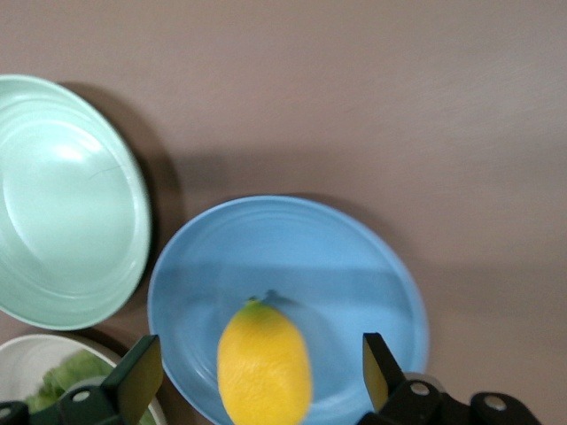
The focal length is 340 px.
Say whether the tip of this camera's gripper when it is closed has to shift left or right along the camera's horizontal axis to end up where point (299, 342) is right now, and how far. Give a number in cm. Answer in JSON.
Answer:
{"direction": "right", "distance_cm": 2.0}

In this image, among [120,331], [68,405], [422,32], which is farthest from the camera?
[120,331]

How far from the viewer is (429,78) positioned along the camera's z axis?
21.0 cm

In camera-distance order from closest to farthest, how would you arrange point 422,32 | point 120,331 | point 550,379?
point 422,32, point 550,379, point 120,331

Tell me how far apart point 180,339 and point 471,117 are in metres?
0.260

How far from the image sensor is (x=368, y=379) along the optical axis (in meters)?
0.137

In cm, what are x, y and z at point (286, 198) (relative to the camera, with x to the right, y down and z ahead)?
(0.1, -1.0, 22.8)

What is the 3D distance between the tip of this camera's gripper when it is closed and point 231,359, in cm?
6.8

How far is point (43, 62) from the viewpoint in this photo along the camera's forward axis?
0.264m

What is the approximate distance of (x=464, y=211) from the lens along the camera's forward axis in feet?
0.730

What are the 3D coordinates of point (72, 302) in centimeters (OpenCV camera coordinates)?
(-18.5, 7.7, 29.5)

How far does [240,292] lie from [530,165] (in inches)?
8.30

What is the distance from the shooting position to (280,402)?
20.8 cm

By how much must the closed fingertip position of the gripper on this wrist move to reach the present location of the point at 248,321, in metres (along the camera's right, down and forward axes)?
(-0.015, 0.014, 0.071)

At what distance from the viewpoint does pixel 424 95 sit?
0.213m

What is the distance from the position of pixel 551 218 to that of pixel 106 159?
0.313 m

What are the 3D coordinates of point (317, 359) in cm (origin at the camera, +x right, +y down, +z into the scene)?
(2.4, 10.9, 25.6)

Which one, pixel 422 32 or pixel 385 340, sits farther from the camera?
pixel 385 340

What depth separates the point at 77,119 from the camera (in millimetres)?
264

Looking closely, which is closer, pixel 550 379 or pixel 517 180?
pixel 517 180

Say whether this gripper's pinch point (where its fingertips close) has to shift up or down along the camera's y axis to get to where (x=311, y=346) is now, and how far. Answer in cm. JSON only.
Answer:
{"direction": "down", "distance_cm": 3.9}

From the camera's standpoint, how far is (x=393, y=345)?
237mm

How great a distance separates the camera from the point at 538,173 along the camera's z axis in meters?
0.209

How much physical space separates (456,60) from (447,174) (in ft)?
0.227

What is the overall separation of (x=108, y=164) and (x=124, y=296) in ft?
0.337

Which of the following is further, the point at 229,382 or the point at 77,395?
the point at 229,382

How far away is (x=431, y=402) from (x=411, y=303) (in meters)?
0.139
